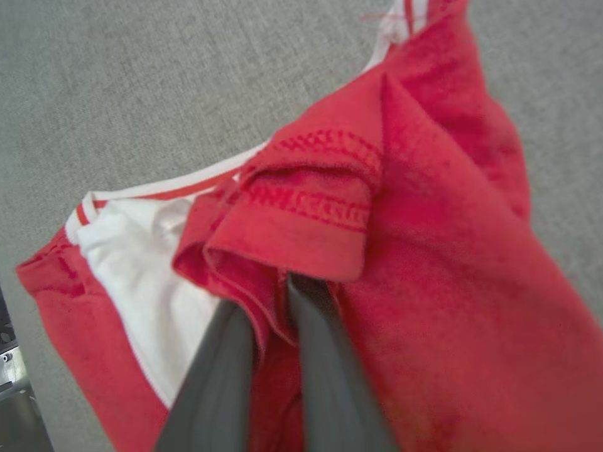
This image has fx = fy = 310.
> Tell me the distance from the viewpoint to point (221, 16).
about 5.0 inches
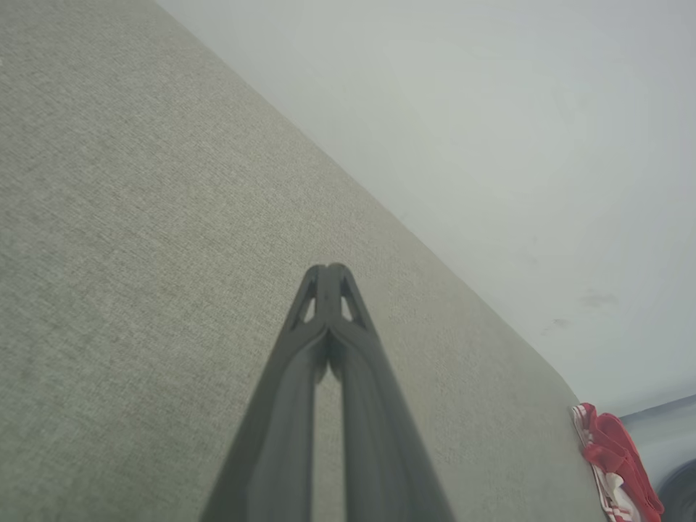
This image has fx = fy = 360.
> Tell me the distance from the viewpoint to point (254, 105).
about 14.3 inches
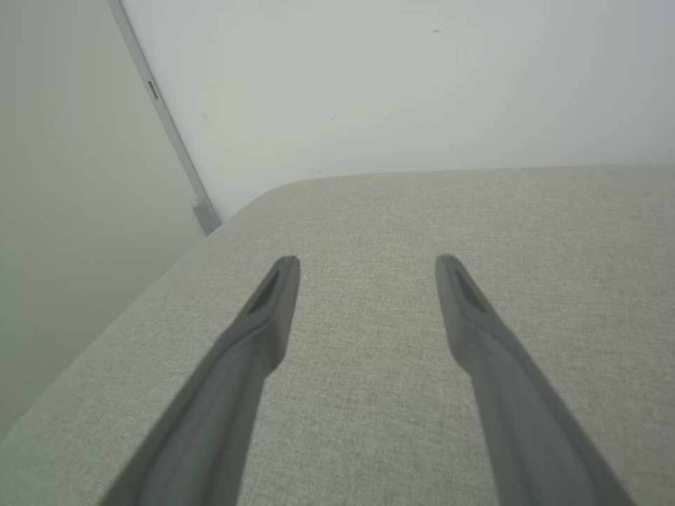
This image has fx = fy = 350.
> Tell me the distance from the viewpoint to point (350, 75).
about 24.5 inches
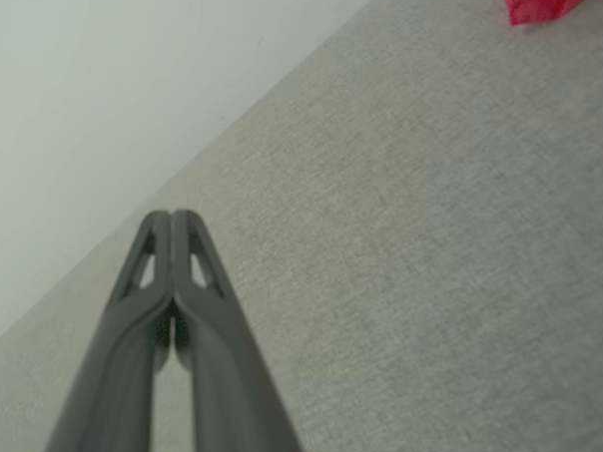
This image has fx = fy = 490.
> Tell me the distance from the viewpoint to point (286, 19).
about 23.8 inches
